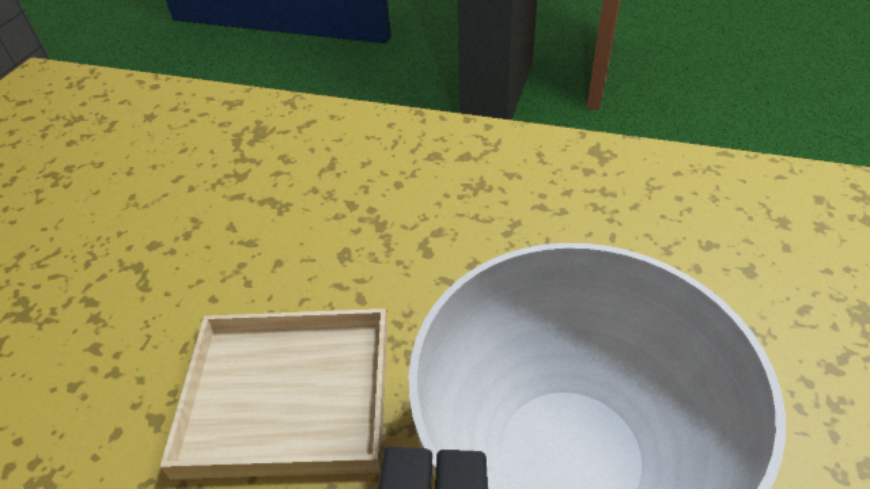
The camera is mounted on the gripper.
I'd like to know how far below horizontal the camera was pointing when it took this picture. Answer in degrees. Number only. 46
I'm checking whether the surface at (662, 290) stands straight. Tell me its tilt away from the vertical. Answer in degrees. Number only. 6
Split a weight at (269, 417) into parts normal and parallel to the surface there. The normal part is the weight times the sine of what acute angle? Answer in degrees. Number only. 90
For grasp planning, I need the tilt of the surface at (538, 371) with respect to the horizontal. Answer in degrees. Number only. 41
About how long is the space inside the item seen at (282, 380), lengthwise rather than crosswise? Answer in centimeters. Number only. 7
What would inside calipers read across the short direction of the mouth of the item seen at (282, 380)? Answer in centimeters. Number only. 6
